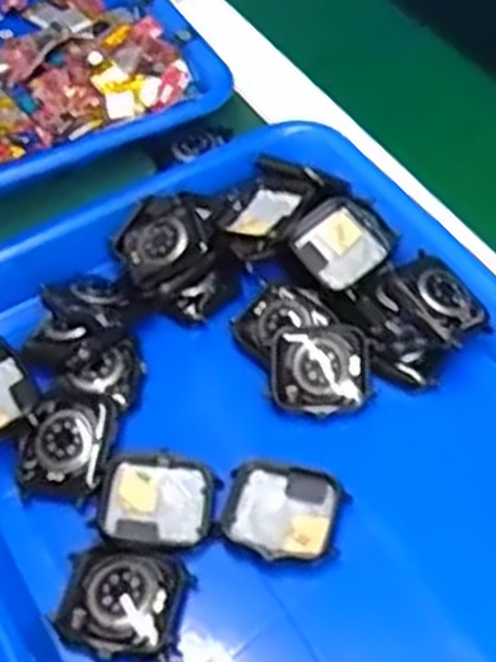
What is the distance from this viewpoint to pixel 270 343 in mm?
426

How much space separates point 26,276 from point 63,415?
83 millimetres

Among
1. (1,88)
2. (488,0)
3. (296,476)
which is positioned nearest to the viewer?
(296,476)

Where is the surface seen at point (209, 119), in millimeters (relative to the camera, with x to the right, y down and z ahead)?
(-21, -115, 521)

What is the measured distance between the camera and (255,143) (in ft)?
1.607

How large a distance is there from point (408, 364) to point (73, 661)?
17.4 cm

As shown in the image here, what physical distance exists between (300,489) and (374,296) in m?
0.089

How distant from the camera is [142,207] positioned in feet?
1.527

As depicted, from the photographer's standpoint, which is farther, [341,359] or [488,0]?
[488,0]

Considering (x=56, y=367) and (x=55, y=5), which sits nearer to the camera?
(x=56, y=367)

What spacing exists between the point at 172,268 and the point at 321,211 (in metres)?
0.073

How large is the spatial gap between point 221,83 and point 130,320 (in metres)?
0.156

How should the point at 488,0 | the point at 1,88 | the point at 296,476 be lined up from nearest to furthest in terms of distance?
the point at 296,476 → the point at 1,88 → the point at 488,0

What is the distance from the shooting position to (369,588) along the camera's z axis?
1.257 ft

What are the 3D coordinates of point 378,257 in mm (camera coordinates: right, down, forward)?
(58, -33, 435)

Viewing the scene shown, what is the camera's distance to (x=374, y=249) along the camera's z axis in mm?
436

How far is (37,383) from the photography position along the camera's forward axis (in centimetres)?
42.6

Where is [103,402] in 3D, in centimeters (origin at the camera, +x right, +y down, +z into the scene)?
(-5.9, 2.8, 42.0)

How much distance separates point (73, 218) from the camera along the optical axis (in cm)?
46.7

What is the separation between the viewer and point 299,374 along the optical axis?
0.416m

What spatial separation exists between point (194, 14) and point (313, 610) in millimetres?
402

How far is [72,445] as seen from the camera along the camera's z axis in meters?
0.408
